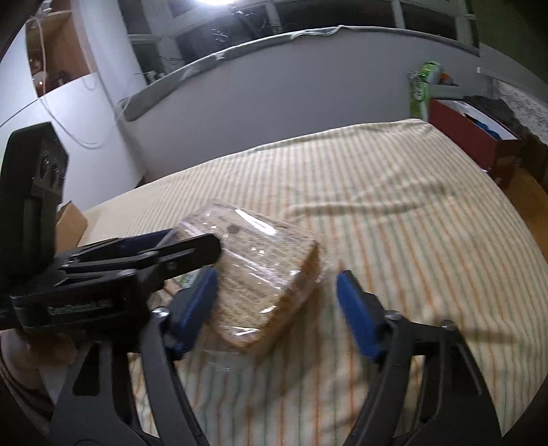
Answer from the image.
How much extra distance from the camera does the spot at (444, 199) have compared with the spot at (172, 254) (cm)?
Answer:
approx. 3.0 cm
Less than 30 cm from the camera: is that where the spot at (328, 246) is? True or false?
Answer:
true
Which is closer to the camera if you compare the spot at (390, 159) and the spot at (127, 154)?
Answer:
the spot at (390, 159)
